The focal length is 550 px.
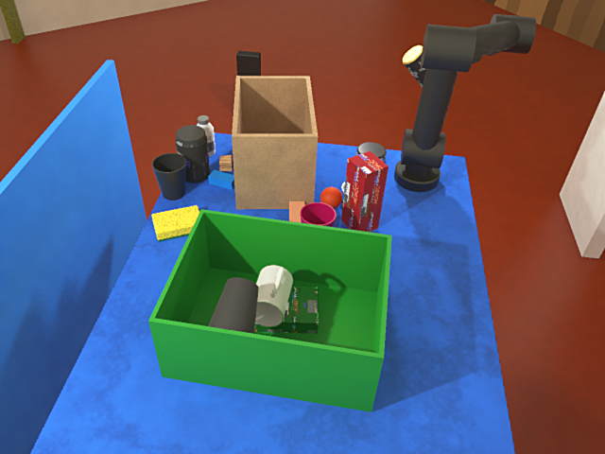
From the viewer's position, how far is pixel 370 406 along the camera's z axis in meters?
1.002

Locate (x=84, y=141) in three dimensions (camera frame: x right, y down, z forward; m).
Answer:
(-0.574, -0.225, 1.458)

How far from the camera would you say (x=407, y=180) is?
1490mm

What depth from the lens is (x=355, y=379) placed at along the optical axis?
95.4 cm

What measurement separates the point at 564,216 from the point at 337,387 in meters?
2.054

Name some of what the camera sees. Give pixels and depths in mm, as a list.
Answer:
- box [364,192]: 1273 mm
- ball [331,197]: 1401 mm
- cup [236,306]: 960 mm
- mug [272,295]: 1055 mm

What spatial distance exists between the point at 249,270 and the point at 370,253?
0.283 m

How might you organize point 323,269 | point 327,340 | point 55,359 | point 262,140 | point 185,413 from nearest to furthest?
1. point 185,413
2. point 327,340
3. point 323,269
4. point 262,140
5. point 55,359

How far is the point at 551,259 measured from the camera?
2402 mm

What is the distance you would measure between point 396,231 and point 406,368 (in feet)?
1.317

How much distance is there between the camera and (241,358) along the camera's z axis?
969 mm

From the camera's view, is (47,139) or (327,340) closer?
(327,340)

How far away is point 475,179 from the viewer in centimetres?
281.8

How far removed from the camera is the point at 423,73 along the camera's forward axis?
167.6 cm

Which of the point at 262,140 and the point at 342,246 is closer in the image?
the point at 342,246

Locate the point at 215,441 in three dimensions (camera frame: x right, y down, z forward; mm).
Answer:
(-152, 373, 964)

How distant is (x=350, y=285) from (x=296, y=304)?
0.478ft

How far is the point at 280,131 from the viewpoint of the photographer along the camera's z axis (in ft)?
5.297
